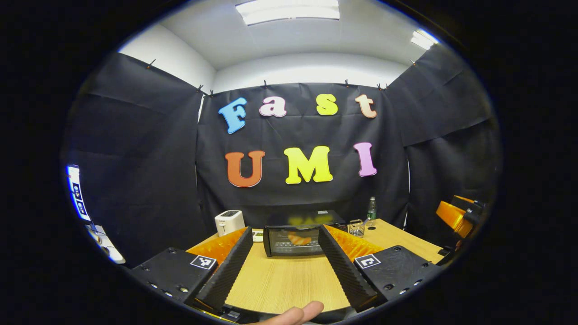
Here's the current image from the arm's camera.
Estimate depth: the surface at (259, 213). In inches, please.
36.1 in
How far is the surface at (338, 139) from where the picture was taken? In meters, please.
1.006 m
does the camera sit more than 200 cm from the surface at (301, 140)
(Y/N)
N
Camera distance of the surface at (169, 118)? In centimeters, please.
72.1 cm
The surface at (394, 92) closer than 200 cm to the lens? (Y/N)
Y
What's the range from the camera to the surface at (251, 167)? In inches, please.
38.5 in
